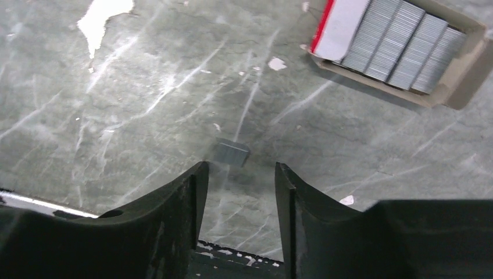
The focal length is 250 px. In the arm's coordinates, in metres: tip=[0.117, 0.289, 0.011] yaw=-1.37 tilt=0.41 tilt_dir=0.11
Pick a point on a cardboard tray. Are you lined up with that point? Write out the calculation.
Cardboard tray: at (468, 71)
Going straight down, the gripper lands at: (241, 164)
Offset right in the image ~ 0.110 m
Offset up in the image ~ 0.058 m
Image right, in the arm's axes = (cos(yaw), sin(yaw)) = (cos(-1.37), sin(-1.37)) = (0.199, -0.980)
Image up, in the arm's axes = (-sin(yaw), cos(yaw)) = (0.980, 0.199)
Move = offset right * image right + offset up * image up = 0.110 * (0.199, -0.980) + 0.058 * (0.980, 0.199) = (0.079, -0.096) m
New position = tip + move = (0.117, 0.289) + (0.079, -0.096) = (0.196, 0.193) m
Length of the move = sqrt(0.079**2 + (-0.096)**2) = 0.124 m
Lined up (within 0.02 m)? 0.124 >= 0.02, so no
